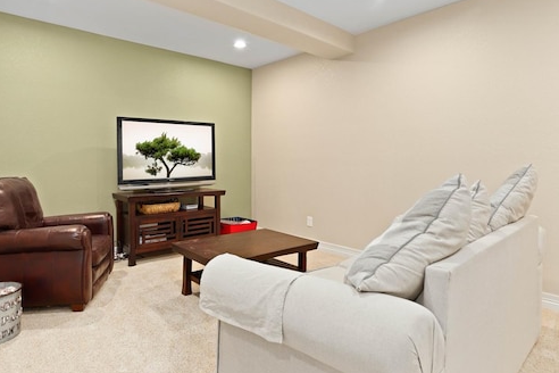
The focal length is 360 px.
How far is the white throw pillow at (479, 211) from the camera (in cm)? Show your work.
Endpoints: (479, 180), (476, 240)
Physical span ≈ 25.9 cm
Span in the image = sqrt((479 - 476)^2 + (240 - 180)^2) = 60 px
Distance from the camera = focal length * physical span / span in the image = 360 * 25.9 / 60 = 155.4 cm
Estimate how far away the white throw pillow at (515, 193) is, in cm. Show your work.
Endpoints: (536, 172), (489, 227)
Physical span ≈ 38.3 cm
Span in the image = sqrt((536 - 489)^2 + (227 - 172)^2) = 72 px
Distance from the camera = focal length * physical span / span in the image = 360 * 38.3 / 72 = 191.5 cm
